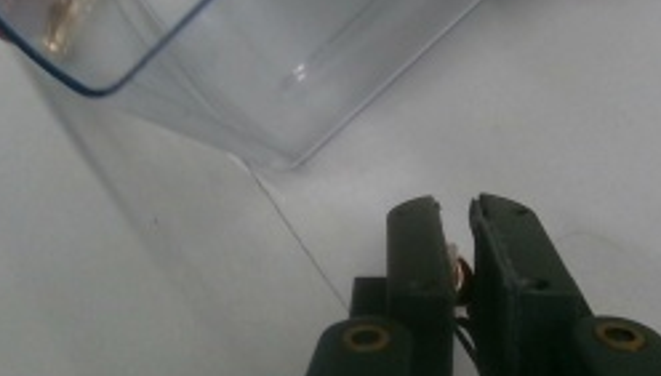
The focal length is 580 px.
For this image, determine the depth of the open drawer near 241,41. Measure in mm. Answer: 155
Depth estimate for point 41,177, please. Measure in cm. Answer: 15.5
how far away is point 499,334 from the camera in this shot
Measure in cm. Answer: 7.6
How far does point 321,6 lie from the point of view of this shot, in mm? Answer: 154
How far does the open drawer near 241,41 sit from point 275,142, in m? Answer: 0.031
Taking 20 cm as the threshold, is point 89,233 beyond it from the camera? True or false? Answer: False.
